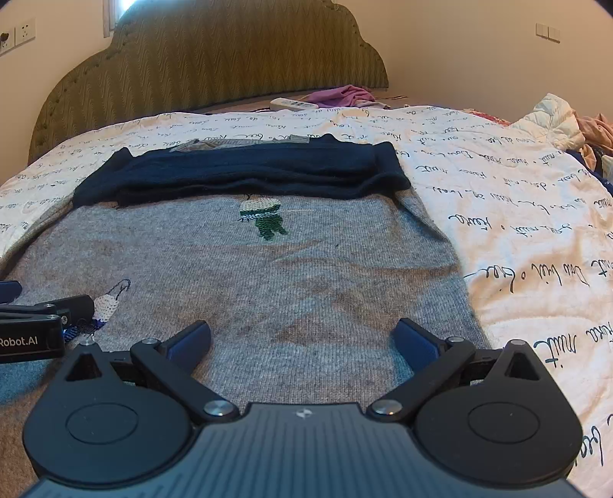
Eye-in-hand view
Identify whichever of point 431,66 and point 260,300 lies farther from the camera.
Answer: point 431,66
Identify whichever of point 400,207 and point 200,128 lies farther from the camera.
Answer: point 200,128
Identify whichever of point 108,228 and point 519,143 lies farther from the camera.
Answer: point 519,143
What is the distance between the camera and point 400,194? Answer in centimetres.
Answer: 23.6 cm
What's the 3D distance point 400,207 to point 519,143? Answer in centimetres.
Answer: 37.4 cm
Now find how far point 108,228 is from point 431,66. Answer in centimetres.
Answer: 209.8 cm
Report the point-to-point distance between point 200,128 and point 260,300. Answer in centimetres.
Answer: 46.6 cm
